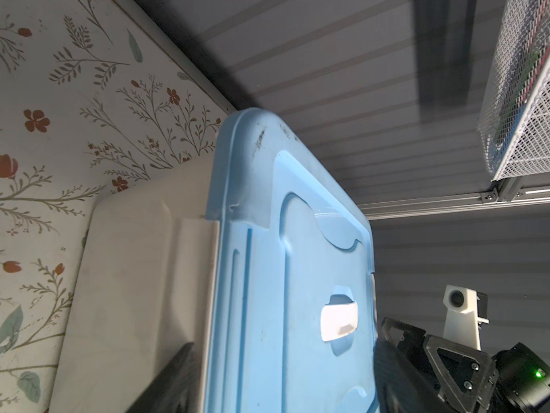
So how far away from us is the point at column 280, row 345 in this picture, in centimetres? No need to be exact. 15 centimetres
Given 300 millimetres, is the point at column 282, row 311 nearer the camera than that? yes
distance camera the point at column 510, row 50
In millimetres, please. 249 millimetres
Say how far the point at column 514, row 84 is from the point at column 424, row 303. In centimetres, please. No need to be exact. 59 centimetres
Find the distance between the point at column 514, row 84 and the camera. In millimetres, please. 248 millimetres
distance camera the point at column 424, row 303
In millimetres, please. 698 millimetres
